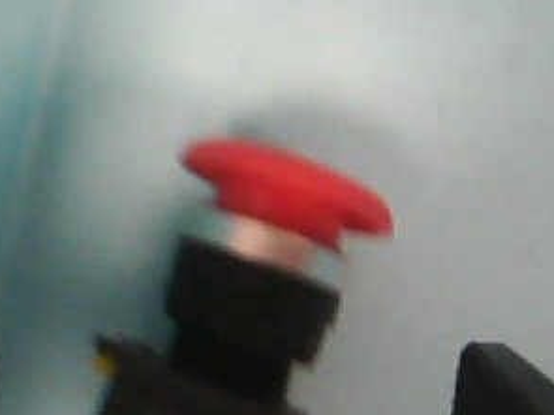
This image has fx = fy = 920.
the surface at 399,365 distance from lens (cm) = 18.9
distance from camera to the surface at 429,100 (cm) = 19.9
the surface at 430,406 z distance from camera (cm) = 18.8
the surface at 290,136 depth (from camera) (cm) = 19.6
